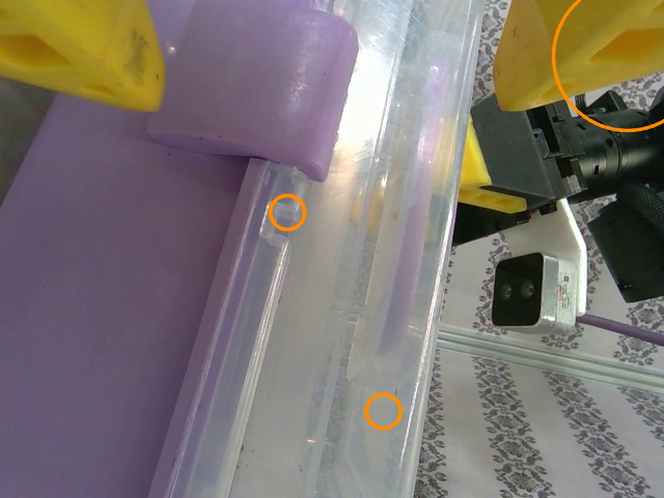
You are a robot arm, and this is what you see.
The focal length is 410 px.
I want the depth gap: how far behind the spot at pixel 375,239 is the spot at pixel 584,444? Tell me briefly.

That's about 473 millimetres.

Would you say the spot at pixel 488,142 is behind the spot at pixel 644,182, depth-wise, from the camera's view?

no

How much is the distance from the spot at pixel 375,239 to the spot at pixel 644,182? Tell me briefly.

roughly 237 millimetres

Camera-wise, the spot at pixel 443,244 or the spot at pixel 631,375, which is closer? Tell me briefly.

The spot at pixel 443,244 is nearer.

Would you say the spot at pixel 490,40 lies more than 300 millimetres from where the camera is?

yes

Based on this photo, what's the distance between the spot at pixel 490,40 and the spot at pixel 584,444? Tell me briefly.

That's roughly 679 millimetres.

